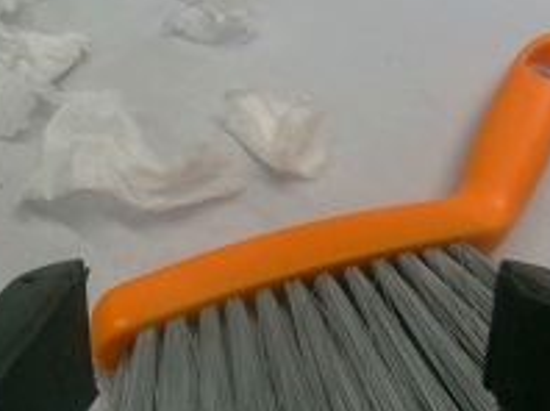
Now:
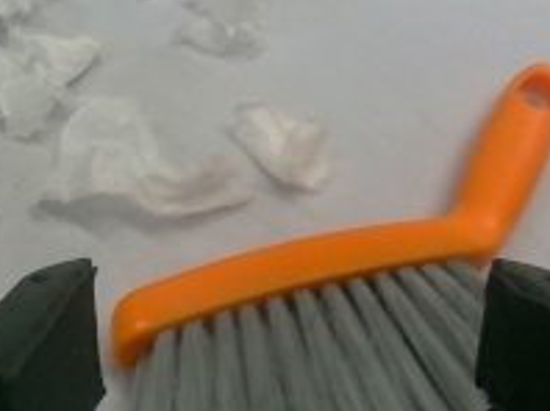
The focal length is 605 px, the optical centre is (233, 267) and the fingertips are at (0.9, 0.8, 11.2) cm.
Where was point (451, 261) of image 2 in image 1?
[455, 244]
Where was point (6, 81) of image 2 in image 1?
out of view
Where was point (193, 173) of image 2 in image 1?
[178, 164]
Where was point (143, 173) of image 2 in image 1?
[126, 166]
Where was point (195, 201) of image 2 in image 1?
[183, 193]
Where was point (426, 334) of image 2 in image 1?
[429, 325]
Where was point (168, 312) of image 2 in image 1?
[150, 308]
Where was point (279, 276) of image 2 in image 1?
[270, 266]
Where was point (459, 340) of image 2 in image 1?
[466, 329]
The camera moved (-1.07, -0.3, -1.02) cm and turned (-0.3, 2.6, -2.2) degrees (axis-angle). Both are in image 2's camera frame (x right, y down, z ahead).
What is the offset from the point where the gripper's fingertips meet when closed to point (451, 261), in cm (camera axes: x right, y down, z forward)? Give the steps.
Same point in image 1: (455, 244)
Lens distortion: small
Corrected for the turn = (455, 244) rotated by (0.3, -2.6, 2.2) degrees = (425, 249)
Disparity in x = 425 - 451 = -26 px
Pixels from centre = 425 - 233 = 192 px
Depth = (focal length * move right - pixels from centre * move ahead) / disparity = (605 * (-1.07) - 192 * (-1.02)) / (-26) = (-647.35 - (-195.84)) / (-26) = -451.51 / (-26) = 17.4 cm
Right of the camera = (x - centre x) * depth / focal length = (451 - 233) * 17.4 / 605 = 6.3 cm
Down from the camera = (y - centre y) * depth / focal length = (261 - 267) * 17.4 / 605 = -0.2 cm
Offset = (right, down, depth) - fingertips = (6.3, -0.2, 17.4) - (0.9, 0.8, 11.2) = (5.4, -1.0, 6.2) cm
Between the fingers? no
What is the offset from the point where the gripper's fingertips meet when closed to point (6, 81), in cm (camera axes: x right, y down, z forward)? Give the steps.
Same point in image 1: out of view, so can't triangulate
Depth by eye ~ 22.0 cm
Right of the camera = (x - centre x) * depth / focal length = (6 - 233) * 22.0 / 605 = -8.3 cm
Down from the camera = (y - centre y) * depth / focal length = (81 - 267) * 22.0 / 605 = -6.8 cm
Offset = (right, down, depth) - fingertips = (-8.3, -6.8, 22.0) - (0.9, 0.8, 11.2) = (-9.2, -7.6, 10.8) cm
Between the fingers? no
